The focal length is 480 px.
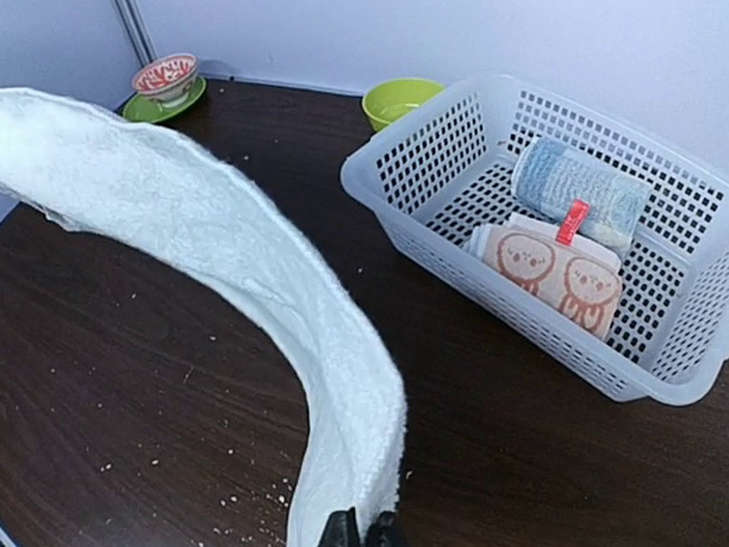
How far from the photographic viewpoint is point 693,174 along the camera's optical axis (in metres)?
0.384

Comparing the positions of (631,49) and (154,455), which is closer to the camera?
(154,455)

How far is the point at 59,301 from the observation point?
48.8cm

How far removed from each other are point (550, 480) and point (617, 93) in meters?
0.465

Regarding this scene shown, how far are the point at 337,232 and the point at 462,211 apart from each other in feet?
0.442

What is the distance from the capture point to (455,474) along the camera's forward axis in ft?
1.121

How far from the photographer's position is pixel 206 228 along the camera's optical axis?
12.6cm

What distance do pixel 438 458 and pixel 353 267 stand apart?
8.13 inches

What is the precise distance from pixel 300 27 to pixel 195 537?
671mm

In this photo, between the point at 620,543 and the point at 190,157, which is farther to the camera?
the point at 620,543

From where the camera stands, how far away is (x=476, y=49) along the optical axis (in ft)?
1.847

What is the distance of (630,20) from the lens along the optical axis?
1.430ft

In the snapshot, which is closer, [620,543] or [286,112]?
[620,543]

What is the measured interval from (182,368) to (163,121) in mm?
455

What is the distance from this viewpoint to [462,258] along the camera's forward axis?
338 mm

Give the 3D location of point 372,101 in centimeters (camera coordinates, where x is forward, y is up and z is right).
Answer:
(58.2, 22.0, 1.1)

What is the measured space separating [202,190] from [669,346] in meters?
0.397

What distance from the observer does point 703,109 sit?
46.4 centimetres

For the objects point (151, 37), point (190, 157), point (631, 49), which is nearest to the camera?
point (190, 157)

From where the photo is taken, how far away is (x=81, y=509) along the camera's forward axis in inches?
13.31

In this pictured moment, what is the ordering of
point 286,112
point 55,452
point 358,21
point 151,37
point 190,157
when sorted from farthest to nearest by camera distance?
point 151,37 > point 286,112 > point 358,21 > point 55,452 > point 190,157

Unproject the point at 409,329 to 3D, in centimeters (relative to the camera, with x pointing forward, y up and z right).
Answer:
(42.5, -5.0, 4.0)

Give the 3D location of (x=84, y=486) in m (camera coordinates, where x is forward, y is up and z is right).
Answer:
(0.352, -0.195, -0.256)
